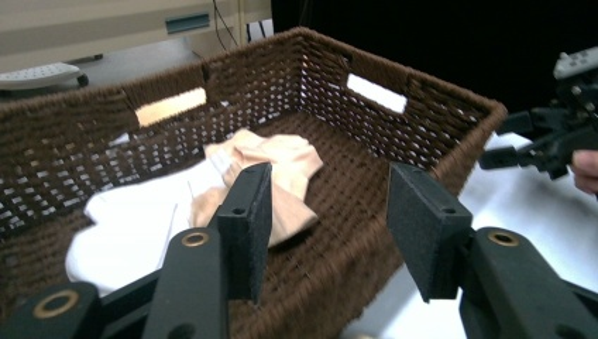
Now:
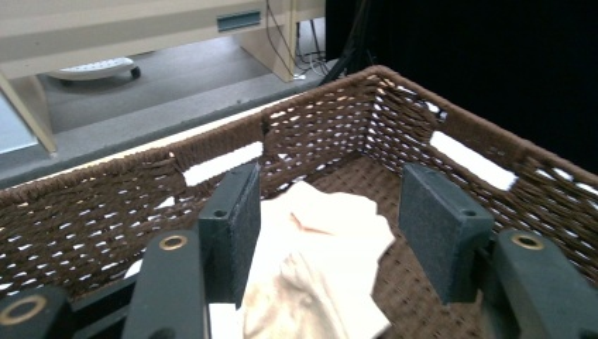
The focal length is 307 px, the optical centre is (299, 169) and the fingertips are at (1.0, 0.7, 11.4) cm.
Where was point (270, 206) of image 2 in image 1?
[217, 149]
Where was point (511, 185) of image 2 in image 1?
[404, 106]
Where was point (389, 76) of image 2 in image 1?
[311, 36]
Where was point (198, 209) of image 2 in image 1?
[151, 147]
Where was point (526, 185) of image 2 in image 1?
[414, 103]
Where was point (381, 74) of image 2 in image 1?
[304, 34]
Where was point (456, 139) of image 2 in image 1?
[363, 77]
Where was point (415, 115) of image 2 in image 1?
[332, 64]
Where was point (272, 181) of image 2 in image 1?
[217, 126]
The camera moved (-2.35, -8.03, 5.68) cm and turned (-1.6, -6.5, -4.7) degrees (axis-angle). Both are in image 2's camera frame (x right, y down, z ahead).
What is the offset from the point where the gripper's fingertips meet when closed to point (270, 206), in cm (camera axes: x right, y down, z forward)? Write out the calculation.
Same point in image 1: (217, 149)
Lens distortion: small
Without the rotation = (217, 149) rotated by (1.6, 6.5, 4.7) degrees = (255, 136)
Parallax in y = 136 − 206 = -70 px
Pixels from centre = 136 − 169 = -33 px
Depth = (focal length × move down − pixels from centre × move ahead) ÷ parallax = (307 × (-8.03) − (-33) × 5.68) ÷ (-70) = (-2465.21 − (-187.44)) ÷ (-70) = -2277.77 ÷ (-70) = 32.5 cm
Right of the camera = (x − centre x) × depth ÷ focal length = (270 − 299) × 32.5 ÷ 307 = -3.1 cm
Down from the camera = (y − centre y) × depth ÷ focal length = (206 − 169) × 32.5 ÷ 307 = 3.9 cm
From the fingertips = (right, down, depth) − fingertips = (-3.1, 3.9, 32.5) − (1.0, 0.7, 11.4) = (-4.1, 3.2, 21.1) cm
Between the fingers? no
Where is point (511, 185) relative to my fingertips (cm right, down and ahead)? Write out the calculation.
Same point in image 1: (404, 106)
Lens distortion: small
Without the rotation = (404, 106) rotated by (1.6, 6.5, 4.7) degrees = (451, 105)
Parallax in y = 105 − 185 = -80 px
Pixels from centre = 105 − 169 = -64 px
Depth = (focal length × move down − pixels from centre × move ahead) ÷ parallax = (307 × (-8.03) − (-64) × 5.68) ÷ (-80) = (-2465.21 − (-363.52)) ÷ (-80) = -2101.69 ÷ (-80) = 26.3 cm
Right of the camera ≈ 18.3 cm
Down from the camera ≈ 1.4 cm
From the fingertips = (right, down, depth) − fingertips = (18.3, 1.4, 26.3) − (1.0, 0.7, 11.4) = (17.3, 0.7, 14.9) cm
Between the fingers? no
